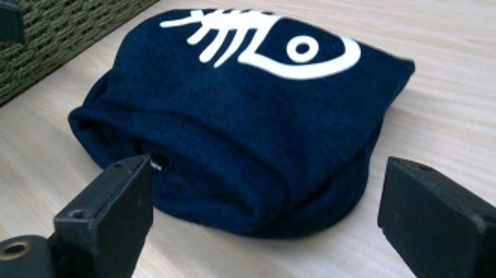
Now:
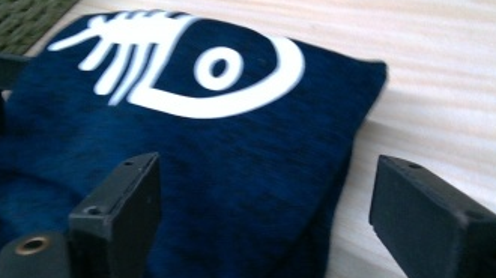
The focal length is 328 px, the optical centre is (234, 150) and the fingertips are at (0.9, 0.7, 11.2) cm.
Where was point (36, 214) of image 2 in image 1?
[161, 127]
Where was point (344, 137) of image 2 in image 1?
[389, 95]
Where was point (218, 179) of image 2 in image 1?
[301, 115]
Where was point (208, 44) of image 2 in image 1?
[295, 32]
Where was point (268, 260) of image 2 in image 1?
[337, 160]
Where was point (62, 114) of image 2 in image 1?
[170, 71]
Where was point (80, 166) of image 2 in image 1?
[197, 98]
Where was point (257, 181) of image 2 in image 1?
[330, 115]
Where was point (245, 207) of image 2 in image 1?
[321, 131]
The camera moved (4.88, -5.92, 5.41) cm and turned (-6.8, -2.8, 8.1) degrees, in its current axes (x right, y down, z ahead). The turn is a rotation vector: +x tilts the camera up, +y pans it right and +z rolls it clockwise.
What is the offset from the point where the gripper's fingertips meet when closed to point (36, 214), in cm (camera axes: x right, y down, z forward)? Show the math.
Match in image 1: (161, 127)
Lens distortion: small
Without the rotation = (161, 127) rotated by (6.8, 2.8, -8.1) degrees = (171, 97)
Parallax in x = 171 − 36 = 135 px
Pixels from centre = 171 − 234 = -63 px
Depth = (focal length × move right − pixels from centre × move ahead) / parallax = (328 × 4.88 − (-63) × 5.41) / 135 = (1600.64 − (-340.83)) / 135 = 1941.47 / 135 = 14.4 cm
Right of the camera = (x − centre x) × depth / focal length = (36 − 234) × 14.4 / 328 = -8.7 cm
Down from the camera = (y − centre y) × depth / focal length = (214 − 150) × 14.4 / 328 = 2.8 cm
Offset = (right, down, depth) − fingertips = (-8.7, 2.8, 14.4) − (0.9, 0.7, 11.2) = (-9.6, 2.1, 3.2) cm
Is that point where the fingertips would close? no
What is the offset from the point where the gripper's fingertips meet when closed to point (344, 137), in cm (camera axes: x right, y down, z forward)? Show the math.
Match in image 1: (389, 95)
Lens distortion: small
Without the rotation = (389, 95) rotated by (6.8, 2.8, -8.1) degrees = (402, 28)
Parallax in y = 28 − 137 = -109 px
Pixels from centre = 28 − 150 = -122 px
Depth = (focal length × move down − pixels from centre × move ahead) / parallax = (328 × (-5.92) − (-122) × 5.41) / (-109) = (-1941.76 − (-660.02)) / (-109) = -1281.74 / (-109) = 11.8 cm
Right of the camera = (x − centre x) × depth / focal length = (344 − 234) × 11.8 / 328 = 4.0 cm
Down from the camera = (y − centre y) × depth / focal length = (137 − 150) × 11.8 / 328 = -0.5 cm
Offset = (right, down, depth) − fingertips = (4.0, -0.5, 11.8) − (0.9, 0.7, 11.2) = (3.1, -1.2, 0.6) cm
Is that point where the fingertips would close? maybe
